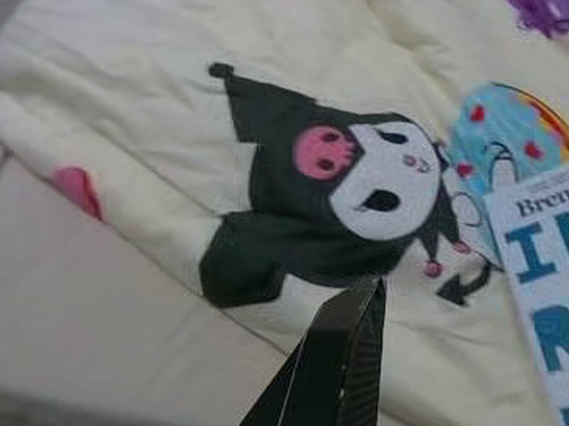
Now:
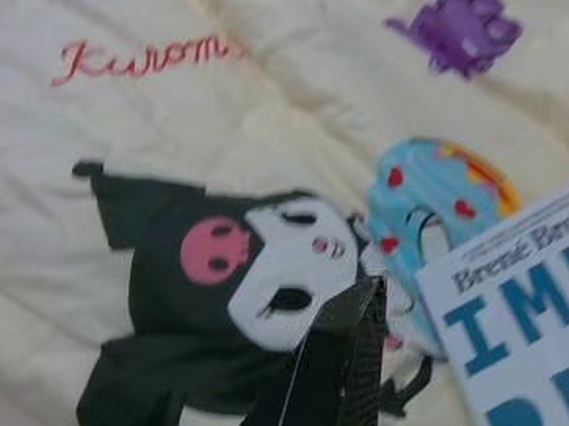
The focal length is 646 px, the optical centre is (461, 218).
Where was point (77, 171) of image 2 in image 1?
[213, 71]
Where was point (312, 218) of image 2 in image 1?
[405, 138]
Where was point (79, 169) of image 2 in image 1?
[214, 70]
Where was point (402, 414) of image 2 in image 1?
[463, 304]
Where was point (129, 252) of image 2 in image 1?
[253, 145]
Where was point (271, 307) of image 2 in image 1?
[366, 205]
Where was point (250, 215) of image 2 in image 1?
[353, 128]
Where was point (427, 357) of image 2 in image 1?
[488, 263]
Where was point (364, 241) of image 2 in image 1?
[446, 163]
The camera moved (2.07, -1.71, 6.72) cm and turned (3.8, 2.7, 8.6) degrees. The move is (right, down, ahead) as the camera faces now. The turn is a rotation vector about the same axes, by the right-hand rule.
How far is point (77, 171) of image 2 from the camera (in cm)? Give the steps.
Same point in image 1: (213, 71)
Lens distortion: small
Without the rotation = (213, 71) rotated by (-3.8, -2.7, -8.6) degrees = (164, 154)
Disparity in x = 164 - 77 = 87 px
Pixels from centre = 164 - 461 = -297 px
Depth = (focal length × move right - pixels from centre × move ahead) / disparity = (646 × 2.07 - (-297) × 6.72) / 87 = (1337.22 - (-1995.84)) / 87 = 3333.06 / 87 = 38.3 cm
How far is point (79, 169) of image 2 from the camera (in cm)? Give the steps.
Same point in image 1: (214, 70)
Lens distortion: small
Without the rotation = (214, 70) rotated by (-3.8, -2.7, -8.6) degrees = (165, 153)
Disparity in x = 165 - 79 = 86 px
Pixels from centre = 165 - 461 = -296 px
Depth = (focal length × move right - pixels from centre × move ahead) / disparity = (646 × 2.07 - (-296) × 6.72) / 86 = (1337.22 - (-1989.12)) / 86 = 3326.34 / 86 = 38.7 cm
